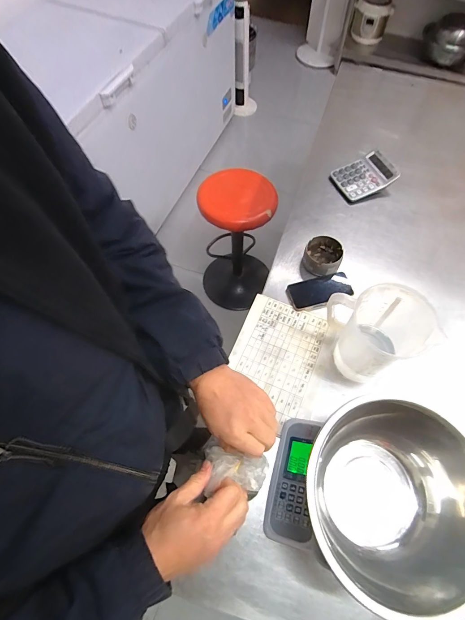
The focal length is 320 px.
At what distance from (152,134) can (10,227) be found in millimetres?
2192

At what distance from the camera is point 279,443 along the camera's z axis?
626 mm

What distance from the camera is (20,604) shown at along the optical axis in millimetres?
272

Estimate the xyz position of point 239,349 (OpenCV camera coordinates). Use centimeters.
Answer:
(2.0, 9.6, 73.8)

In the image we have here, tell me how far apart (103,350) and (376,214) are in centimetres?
93.1

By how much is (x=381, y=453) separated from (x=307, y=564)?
240 mm

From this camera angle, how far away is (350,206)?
3.202 ft

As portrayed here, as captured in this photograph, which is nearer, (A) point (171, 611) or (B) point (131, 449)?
(B) point (131, 449)

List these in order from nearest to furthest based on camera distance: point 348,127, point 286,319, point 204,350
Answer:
1. point 204,350
2. point 286,319
3. point 348,127

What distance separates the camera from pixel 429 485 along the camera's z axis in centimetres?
41.4

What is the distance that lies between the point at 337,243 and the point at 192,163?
178.9 cm

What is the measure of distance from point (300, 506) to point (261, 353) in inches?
12.69

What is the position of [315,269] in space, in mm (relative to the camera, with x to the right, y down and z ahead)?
(221, -102, 821)

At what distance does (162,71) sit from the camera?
1866 millimetres

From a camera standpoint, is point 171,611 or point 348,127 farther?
point 171,611

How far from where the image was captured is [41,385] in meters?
0.228

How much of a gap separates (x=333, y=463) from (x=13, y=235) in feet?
1.820

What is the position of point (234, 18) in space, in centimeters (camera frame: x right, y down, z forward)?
(2.4, -172.8, 202.7)

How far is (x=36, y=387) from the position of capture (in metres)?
0.225

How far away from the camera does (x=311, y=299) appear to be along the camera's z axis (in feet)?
2.573

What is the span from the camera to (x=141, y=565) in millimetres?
313

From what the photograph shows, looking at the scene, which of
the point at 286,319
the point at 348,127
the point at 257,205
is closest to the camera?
the point at 286,319

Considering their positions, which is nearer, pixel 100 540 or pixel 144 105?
pixel 100 540
